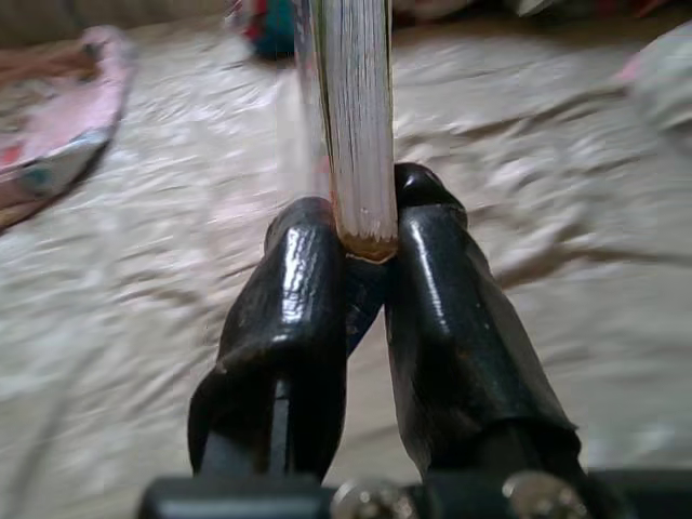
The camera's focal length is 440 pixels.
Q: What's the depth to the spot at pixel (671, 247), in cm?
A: ~50.6 centimeters
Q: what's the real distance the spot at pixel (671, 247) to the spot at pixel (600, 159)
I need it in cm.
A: ~18.9 centimeters
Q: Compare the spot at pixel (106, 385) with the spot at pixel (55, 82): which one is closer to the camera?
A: The spot at pixel (106, 385)
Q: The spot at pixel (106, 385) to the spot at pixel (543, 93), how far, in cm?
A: ~82.3 centimeters
